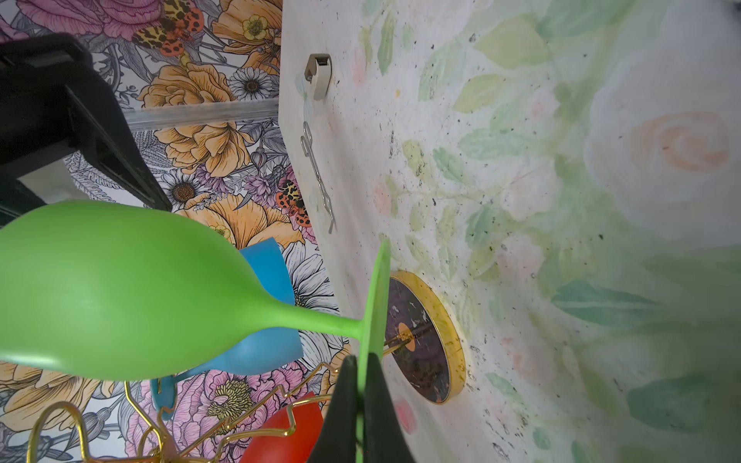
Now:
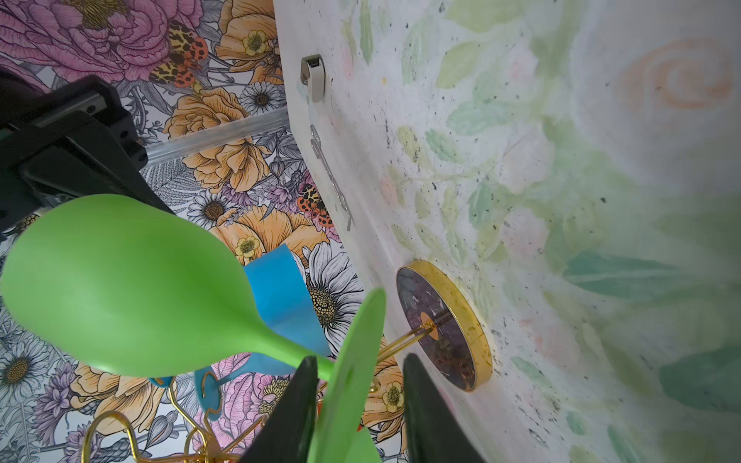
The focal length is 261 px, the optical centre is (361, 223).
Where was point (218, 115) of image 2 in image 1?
[203, 93]
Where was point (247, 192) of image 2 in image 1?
[223, 179]
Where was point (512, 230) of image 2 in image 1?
[508, 254]
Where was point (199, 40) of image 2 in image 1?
[196, 12]
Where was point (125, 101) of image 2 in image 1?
[99, 57]
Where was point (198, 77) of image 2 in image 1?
[187, 49]
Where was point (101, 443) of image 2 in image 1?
[9, 441]
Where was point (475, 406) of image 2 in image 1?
[439, 419]
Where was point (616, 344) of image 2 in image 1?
[592, 367]
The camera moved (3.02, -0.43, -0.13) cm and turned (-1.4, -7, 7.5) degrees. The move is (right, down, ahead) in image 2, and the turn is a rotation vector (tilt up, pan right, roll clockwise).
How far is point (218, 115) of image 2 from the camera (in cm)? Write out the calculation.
Same point in image 1: (203, 93)
Lens distortion: small, but non-square pixels can throw off triangulation
Depth by eye ≈ 77.0 cm
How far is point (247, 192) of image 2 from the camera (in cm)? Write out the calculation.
Same point in image 1: (223, 179)
Lens distortion: small
Corrected for the turn = (223, 179) rotated by (1.4, 7, -7.5) degrees = (256, 190)
Parallax in x = 256 − 247 = 9 px, too small to triangulate
Depth by eye ≈ 78.8 cm
